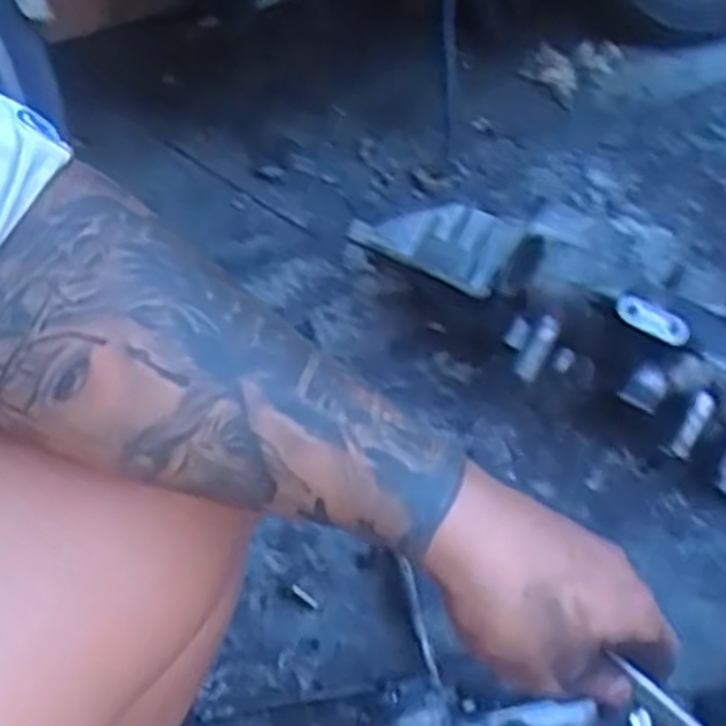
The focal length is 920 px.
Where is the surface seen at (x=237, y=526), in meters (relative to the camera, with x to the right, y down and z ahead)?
(-0.057, 0.074, 0.424)

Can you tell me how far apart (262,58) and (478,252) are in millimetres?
577

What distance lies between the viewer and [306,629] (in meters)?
0.826

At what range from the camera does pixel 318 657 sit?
0.808 metres

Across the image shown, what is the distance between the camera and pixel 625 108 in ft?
4.271

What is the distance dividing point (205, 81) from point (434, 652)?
2.997 feet

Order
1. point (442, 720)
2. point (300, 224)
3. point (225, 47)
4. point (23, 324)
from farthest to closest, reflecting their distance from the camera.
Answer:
point (225, 47), point (300, 224), point (442, 720), point (23, 324)

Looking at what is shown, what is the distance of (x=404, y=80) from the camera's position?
3.824 feet

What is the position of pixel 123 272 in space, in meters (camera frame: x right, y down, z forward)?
(-0.092, -0.035, 0.362)

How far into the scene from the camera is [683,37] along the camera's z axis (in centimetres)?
139.1

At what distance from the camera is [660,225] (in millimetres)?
1129

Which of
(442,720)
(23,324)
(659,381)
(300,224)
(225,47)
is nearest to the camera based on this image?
(23,324)

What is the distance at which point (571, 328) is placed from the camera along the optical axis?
2.753 ft

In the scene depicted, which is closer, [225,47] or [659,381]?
[659,381]

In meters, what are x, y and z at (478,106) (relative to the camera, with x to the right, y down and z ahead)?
(0.155, -0.343, 1.218)

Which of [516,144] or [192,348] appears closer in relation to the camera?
[192,348]

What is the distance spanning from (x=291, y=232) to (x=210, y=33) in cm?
36.6

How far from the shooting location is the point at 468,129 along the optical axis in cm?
123.2

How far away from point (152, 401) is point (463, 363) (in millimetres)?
675

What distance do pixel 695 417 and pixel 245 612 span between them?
0.439 metres

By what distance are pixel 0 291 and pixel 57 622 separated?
0.146m

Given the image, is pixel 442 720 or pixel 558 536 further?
pixel 442 720

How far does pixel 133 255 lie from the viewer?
1.198 ft
